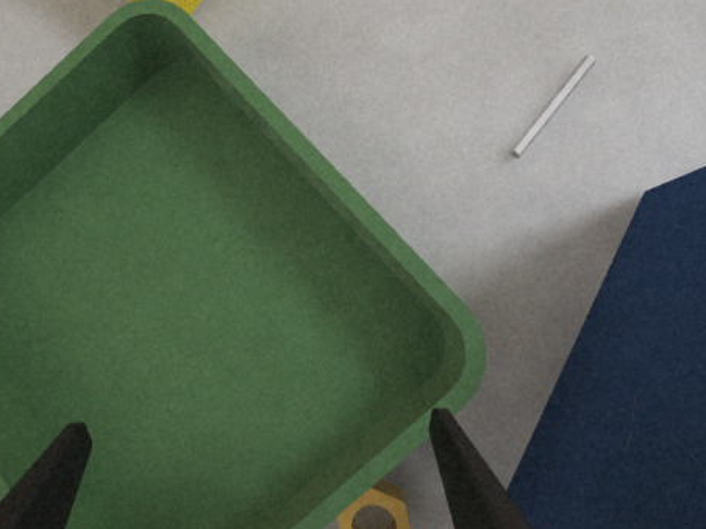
Does the extended centerline of the gripper come within 4 cm of point (x=57, y=106)? (yes/no)
no
what's the forward distance to the driver bit from the fingertips along the tool axis
About 11.2 cm, forward only.
Compute the x-y correction (gripper frame, no approach) needed to point the gripper at the driver bit.
Shift it 11.5 cm to the right and 5.0 cm up.
how far is the tray @ (x=169, y=325) away from the gripper tips
Around 10.0 cm to the tray @ (x=169, y=325).
How far should the hand move laterally to line up with point (x=519, y=219)?
It comes to 10.1 cm to the right.
I need the approach-axis distance from the fingertips to point (x=57, y=106).
12.1 cm forward.
Measured only along the gripper's pointing direction, how far away from the fingertips is point (x=422, y=252)?
Approximately 8.9 cm.
